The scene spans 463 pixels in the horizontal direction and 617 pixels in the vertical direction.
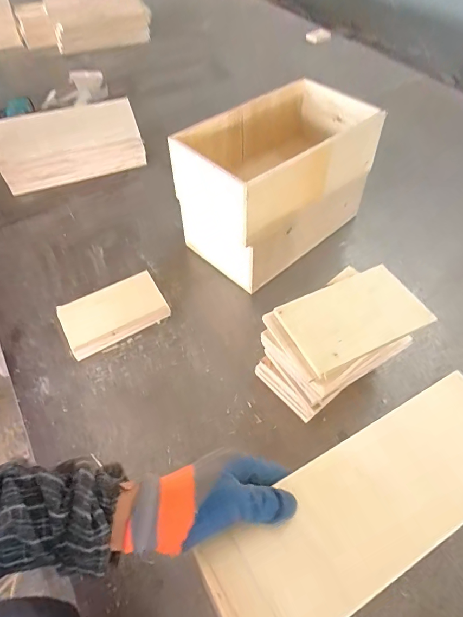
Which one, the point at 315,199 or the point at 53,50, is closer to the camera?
the point at 315,199

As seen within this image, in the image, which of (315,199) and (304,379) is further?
(315,199)

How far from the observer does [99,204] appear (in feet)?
3.393

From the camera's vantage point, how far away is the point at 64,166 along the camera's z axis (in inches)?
40.02

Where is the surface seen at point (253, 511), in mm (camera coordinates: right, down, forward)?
(19, 177, 360)

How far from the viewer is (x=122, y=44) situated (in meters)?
1.747

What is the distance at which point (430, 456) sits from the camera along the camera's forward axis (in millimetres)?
410

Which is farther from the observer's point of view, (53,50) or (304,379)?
(53,50)

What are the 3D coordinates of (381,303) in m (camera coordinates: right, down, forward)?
(0.205, -0.006, 0.562)

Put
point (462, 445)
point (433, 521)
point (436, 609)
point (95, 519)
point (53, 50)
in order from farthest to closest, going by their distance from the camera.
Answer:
point (53, 50), point (436, 609), point (462, 445), point (433, 521), point (95, 519)

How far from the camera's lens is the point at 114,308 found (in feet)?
2.495

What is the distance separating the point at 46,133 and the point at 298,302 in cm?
81.5

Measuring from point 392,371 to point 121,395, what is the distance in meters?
0.458

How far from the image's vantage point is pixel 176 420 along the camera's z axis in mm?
665

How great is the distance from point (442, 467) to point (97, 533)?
0.322m

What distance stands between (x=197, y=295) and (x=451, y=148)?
0.872 metres

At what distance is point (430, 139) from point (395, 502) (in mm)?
1109

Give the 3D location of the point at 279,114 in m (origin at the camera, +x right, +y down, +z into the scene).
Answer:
(0.098, -0.397, 0.843)

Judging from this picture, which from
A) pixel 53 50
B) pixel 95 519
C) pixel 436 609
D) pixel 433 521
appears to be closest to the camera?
pixel 95 519

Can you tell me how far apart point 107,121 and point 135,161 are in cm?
11.5

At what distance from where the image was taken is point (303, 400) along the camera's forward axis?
622 millimetres

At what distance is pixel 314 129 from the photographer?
2.940 feet

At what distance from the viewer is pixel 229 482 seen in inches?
14.34
